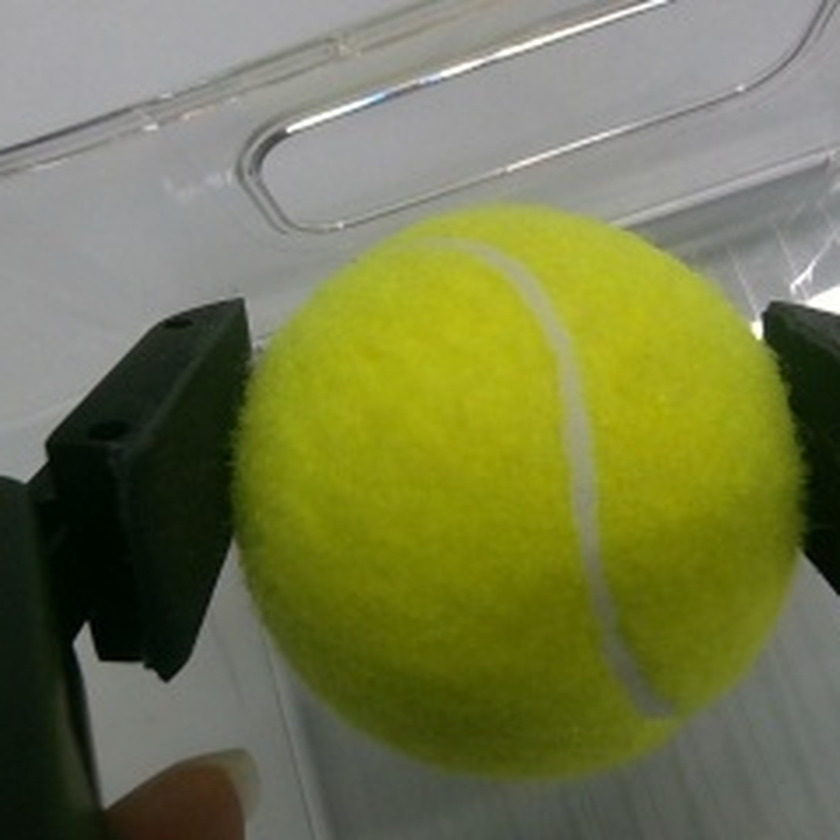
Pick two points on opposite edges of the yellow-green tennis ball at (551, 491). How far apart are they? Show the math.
Actual size ≈ 6.9 cm
Edges: (236, 491), (799, 491)
Apparent size = 799 - 236 = 563 px
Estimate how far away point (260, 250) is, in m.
0.165
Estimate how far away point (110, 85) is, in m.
0.180
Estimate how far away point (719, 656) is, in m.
0.085
